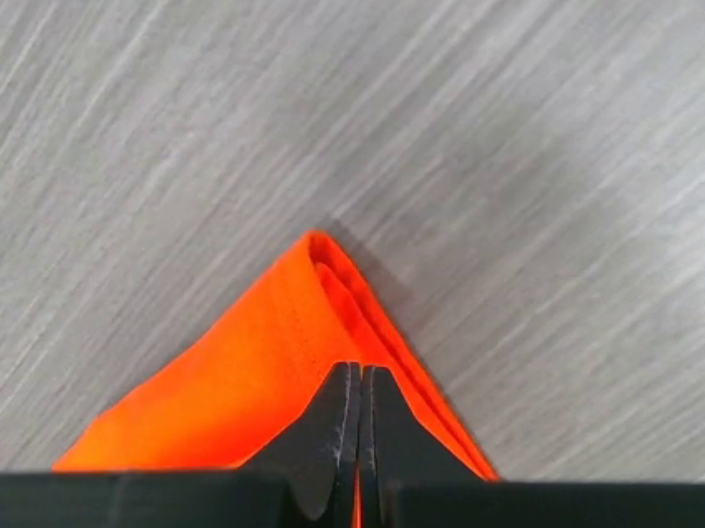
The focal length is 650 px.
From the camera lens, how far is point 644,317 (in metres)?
0.182

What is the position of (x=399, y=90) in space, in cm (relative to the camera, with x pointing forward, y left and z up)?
(19.7, -1.4, 5.2)

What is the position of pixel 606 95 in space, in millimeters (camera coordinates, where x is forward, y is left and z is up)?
(178, -69, 46)

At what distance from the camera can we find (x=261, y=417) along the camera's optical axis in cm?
21.7

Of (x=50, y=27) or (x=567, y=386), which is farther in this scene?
(x=50, y=27)

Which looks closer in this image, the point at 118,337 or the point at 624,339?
the point at 624,339

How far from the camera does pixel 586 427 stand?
192 millimetres

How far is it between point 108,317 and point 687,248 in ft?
0.646

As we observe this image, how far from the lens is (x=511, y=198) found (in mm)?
190

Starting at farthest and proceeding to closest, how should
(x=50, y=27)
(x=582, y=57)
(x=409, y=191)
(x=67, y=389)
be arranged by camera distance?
(x=67, y=389), (x=50, y=27), (x=409, y=191), (x=582, y=57)

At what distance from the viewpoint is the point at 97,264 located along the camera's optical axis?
0.243 m

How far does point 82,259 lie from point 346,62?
123 mm

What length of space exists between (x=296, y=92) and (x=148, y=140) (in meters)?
0.057

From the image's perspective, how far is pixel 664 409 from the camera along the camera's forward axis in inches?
7.24

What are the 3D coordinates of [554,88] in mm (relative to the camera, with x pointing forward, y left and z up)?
(182, -56, 49)

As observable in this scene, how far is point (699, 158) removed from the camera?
0.565 ft

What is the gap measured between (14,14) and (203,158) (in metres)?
0.089

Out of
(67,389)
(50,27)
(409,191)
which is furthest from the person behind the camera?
(67,389)

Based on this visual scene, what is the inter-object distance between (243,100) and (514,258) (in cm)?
10.0

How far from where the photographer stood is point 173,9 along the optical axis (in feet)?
0.714

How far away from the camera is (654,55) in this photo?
0.173m
